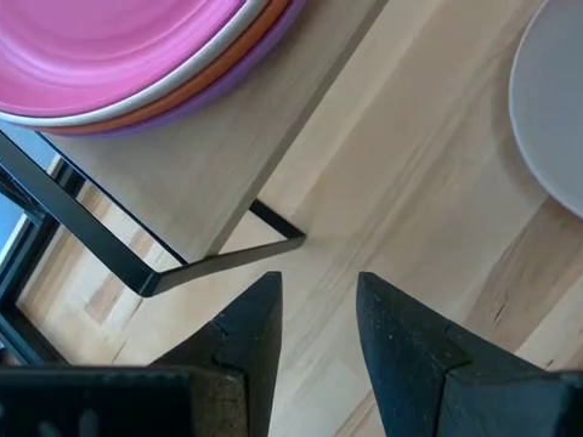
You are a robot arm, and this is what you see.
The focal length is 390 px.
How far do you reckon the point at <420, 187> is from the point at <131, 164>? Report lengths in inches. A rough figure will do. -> Around 8 in.
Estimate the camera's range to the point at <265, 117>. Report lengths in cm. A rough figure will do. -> The camera is 16 cm from the point at <265, 117>.
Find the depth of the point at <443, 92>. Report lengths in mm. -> Roughly 276 mm from the viewpoint.
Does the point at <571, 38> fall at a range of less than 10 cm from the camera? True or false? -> False.
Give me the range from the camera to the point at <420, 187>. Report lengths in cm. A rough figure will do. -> Roughly 28 cm from the viewpoint.
